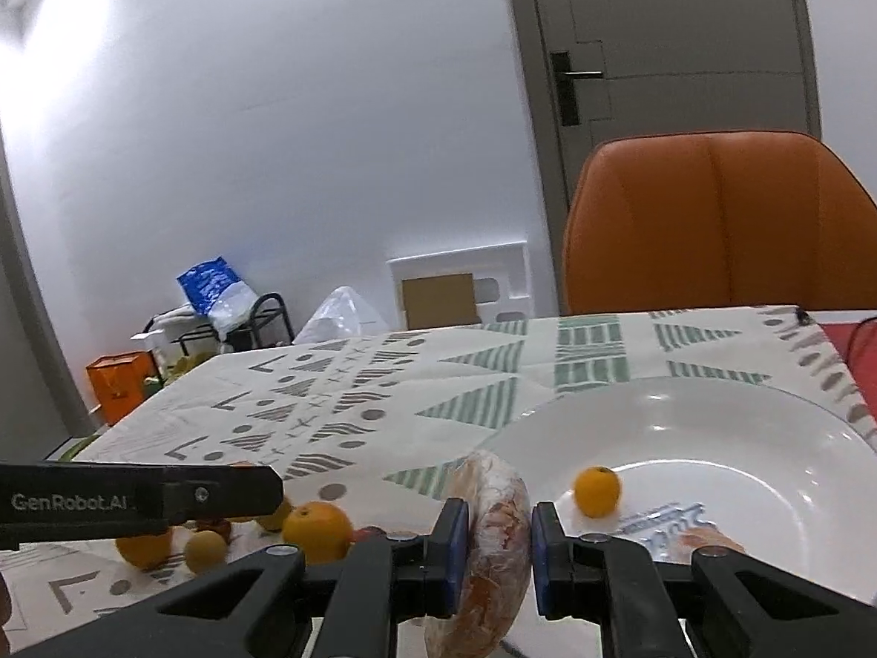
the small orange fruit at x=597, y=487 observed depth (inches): 10.4
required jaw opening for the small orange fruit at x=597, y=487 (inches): 0.9
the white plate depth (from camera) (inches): 10.0
